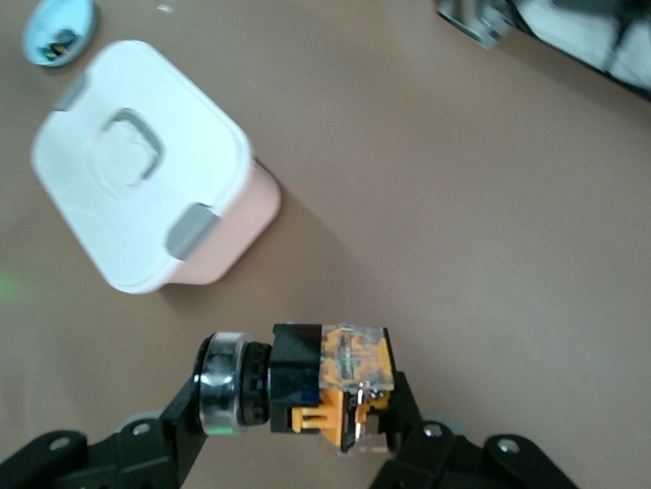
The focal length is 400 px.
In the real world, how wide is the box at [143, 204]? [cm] 24.3
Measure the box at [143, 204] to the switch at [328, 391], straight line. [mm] 420
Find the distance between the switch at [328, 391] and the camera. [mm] 123
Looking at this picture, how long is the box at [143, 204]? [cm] 34.1
